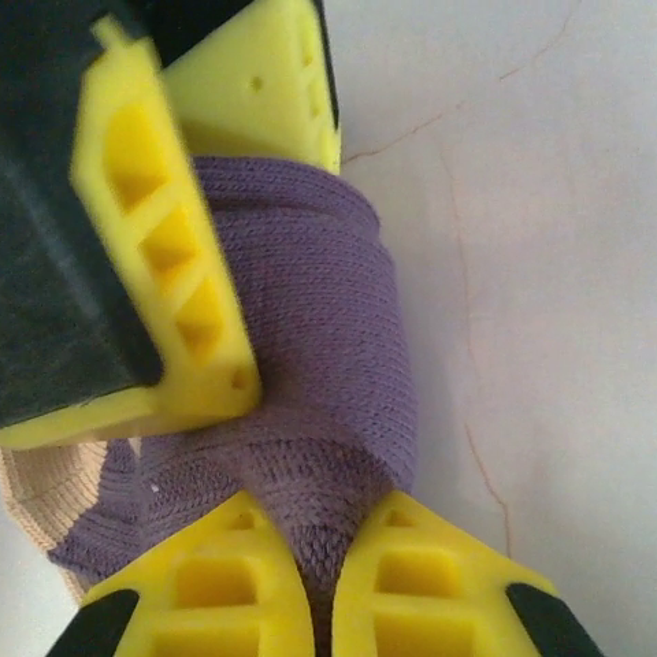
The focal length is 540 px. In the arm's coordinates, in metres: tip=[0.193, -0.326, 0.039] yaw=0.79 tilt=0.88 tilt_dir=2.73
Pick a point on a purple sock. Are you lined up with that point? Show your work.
Purple sock: pixel (327, 315)
Spot straight below the gripper: (370, 527)
Offset right in the picture ≈ 0.007 m, after correcting for the viewing angle (in raw pixels, the point is left of the landing spot)
Offset up in the picture ≈ 0.035 m
Picture right, in the arm's axes = (cos(yaw), sin(yaw)) = (cos(0.79), sin(0.79)) = (0.704, 0.710)
Picture up, in the arm's axes = (-sin(yaw), cos(yaw)) = (-0.710, 0.704)
Move = offset right · picture right + offset up · picture up = 0.007 · (0.704, 0.710) + 0.035 · (-0.710, 0.704) = (-0.020, 0.030) m
New position = tip + move = (0.193, -0.326) + (-0.020, 0.030) = (0.173, -0.296) m
Length of the move = √((-0.020)² + 0.030²) = 0.036 m
Lined up (within 0.02 m)? 0.036 ≥ 0.02, so no
